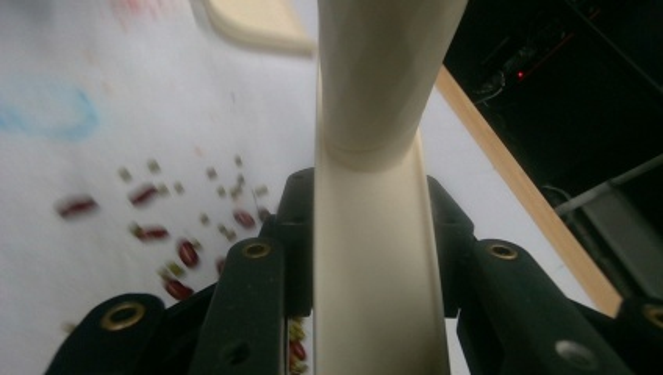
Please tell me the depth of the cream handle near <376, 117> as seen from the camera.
7.9 centimeters
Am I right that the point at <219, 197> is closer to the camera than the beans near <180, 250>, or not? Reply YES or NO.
NO
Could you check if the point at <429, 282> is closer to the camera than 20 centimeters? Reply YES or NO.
YES
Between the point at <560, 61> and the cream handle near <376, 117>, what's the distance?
188.0 centimeters
